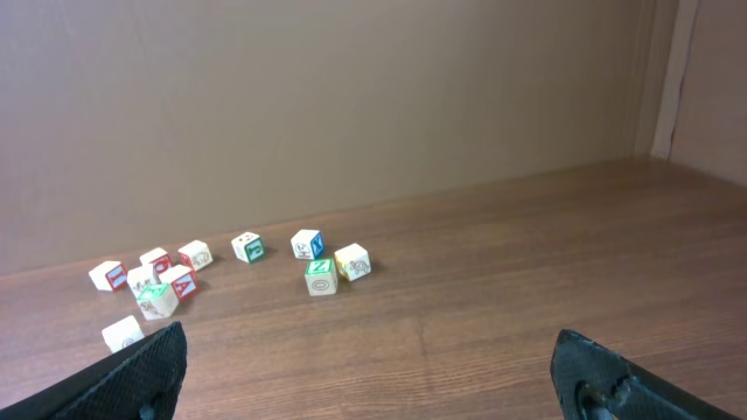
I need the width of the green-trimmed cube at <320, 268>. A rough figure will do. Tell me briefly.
Roughly 3 centimetres.
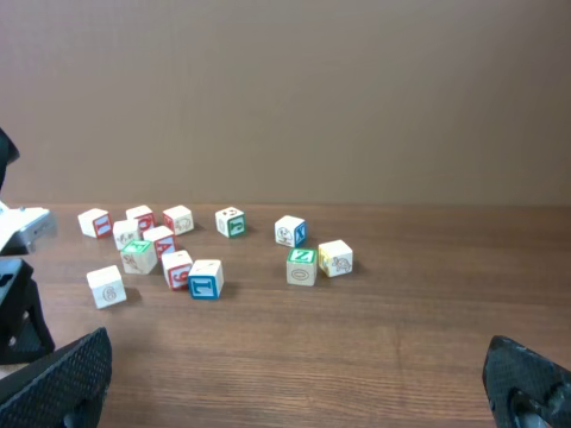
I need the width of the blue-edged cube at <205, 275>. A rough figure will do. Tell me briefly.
Roughly 4 centimetres.
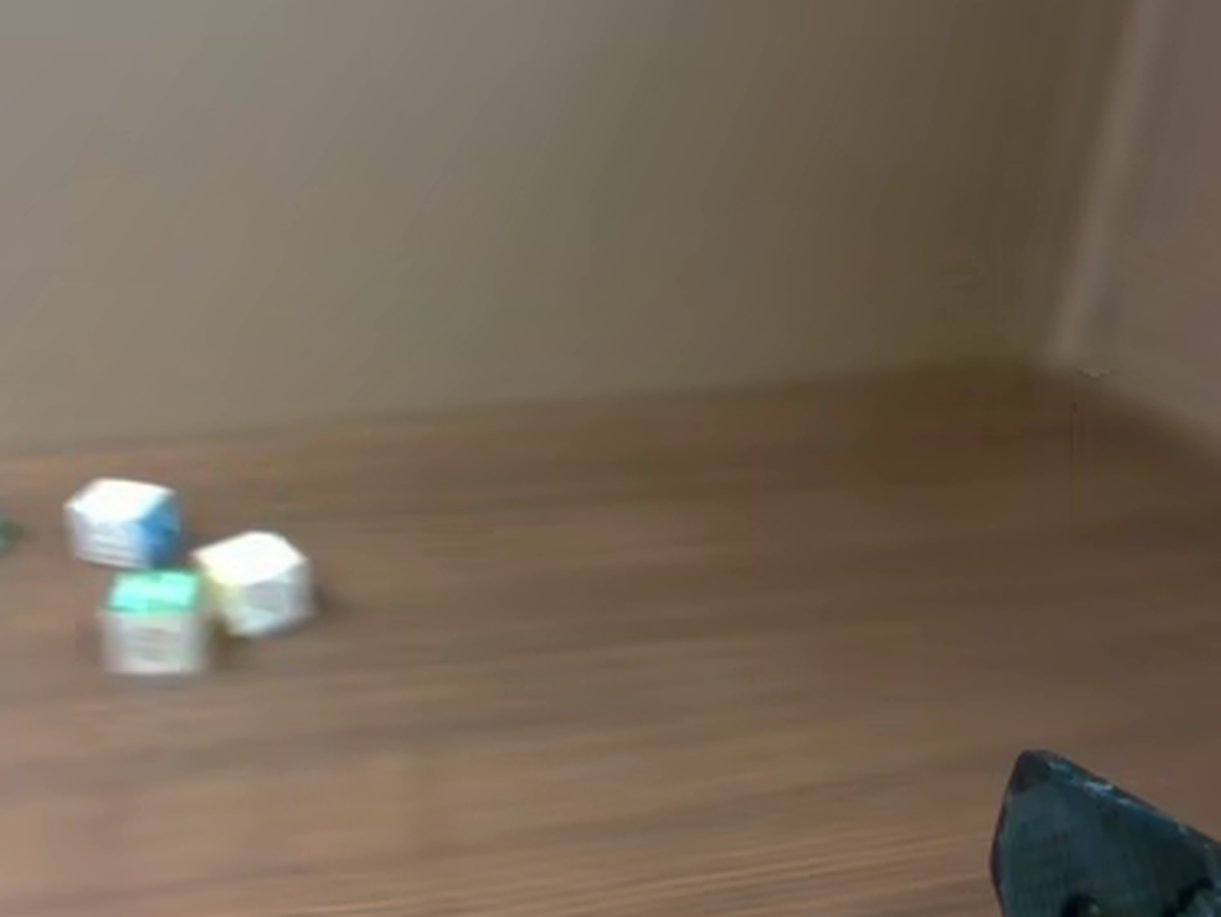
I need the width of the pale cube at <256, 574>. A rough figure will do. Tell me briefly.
Roughly 4 centimetres.
